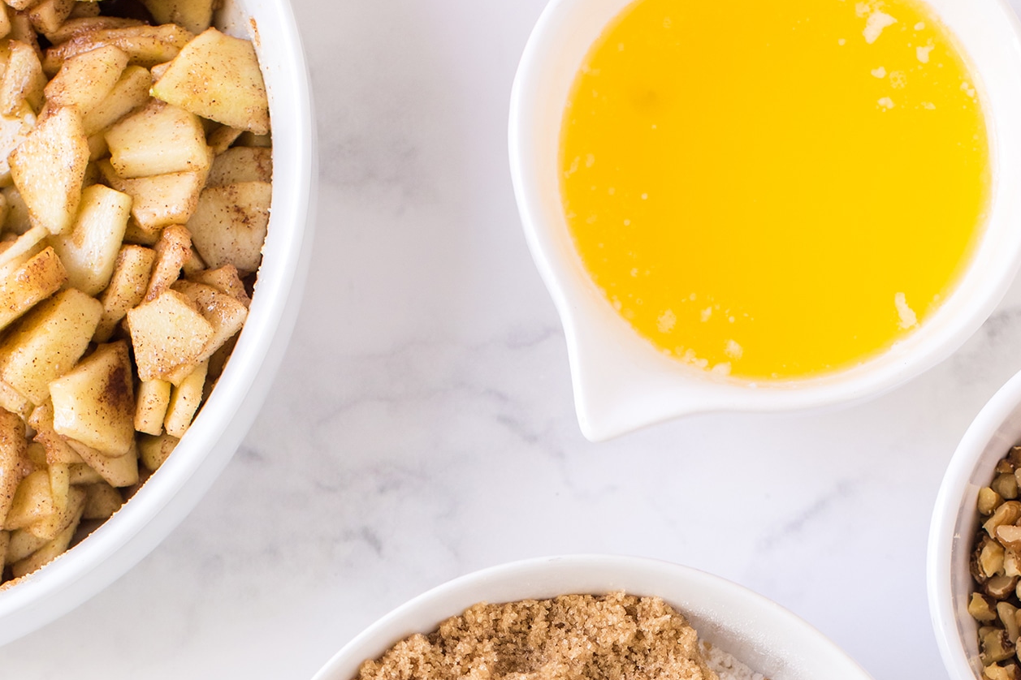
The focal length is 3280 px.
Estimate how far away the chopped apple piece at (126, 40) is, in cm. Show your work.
Edge pixels: (46, 53), (189, 40)
Actual size: about 3.1 cm
Apparent size = sqrt((189 - 46)^2 + (53 - 40)^2) = 144 px
Distance = focal length * actual size / apparent size = 3280 * 3.1 / 144 = 70.6 cm
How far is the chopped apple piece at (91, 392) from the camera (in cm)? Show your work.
Edge pixels: (108, 343), (108, 457)
Actual size: about 2.4 cm
Apparent size = 457 - 343 = 114 px
Distance = focal length * actual size / apparent size = 3280 * 2.4 / 114 = 69.1 cm
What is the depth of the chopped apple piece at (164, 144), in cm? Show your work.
Edge pixels: (106, 138), (205, 138)
Actual size: about 2.1 cm
Apparent size = 205 - 106 = 99 px
Distance = focal length * actual size / apparent size = 3280 * 2.1 / 99 = 69.6 cm
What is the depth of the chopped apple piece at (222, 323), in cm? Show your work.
Edge pixels: (198, 281), (198, 364)
Actual size: about 1.8 cm
Apparent size = 364 - 281 = 83 px
Distance = focal length * actual size / apparent size = 3280 * 1.8 / 83 = 71.1 cm
